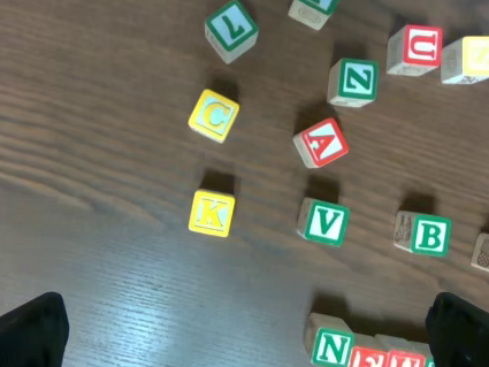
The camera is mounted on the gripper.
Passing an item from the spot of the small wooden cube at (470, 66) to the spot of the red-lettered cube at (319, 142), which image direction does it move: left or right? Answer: left
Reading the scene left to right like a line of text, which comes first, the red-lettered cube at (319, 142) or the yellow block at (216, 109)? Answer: the yellow block
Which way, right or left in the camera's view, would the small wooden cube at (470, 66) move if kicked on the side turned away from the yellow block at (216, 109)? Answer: left
